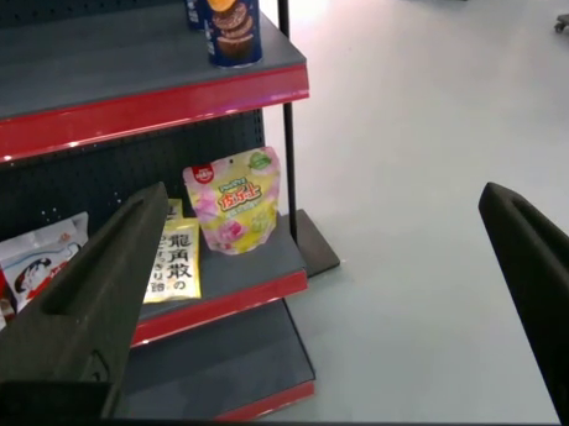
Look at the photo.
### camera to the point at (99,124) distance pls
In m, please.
Looks like 0.445 m.

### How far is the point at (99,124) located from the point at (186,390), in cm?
Estimated: 81.7 cm.

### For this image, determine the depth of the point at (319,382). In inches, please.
Approximately 44.6 in.

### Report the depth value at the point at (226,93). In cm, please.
Its depth is about 47.5 cm.

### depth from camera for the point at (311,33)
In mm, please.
Close to 2642 mm.

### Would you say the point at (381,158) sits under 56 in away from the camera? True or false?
False.

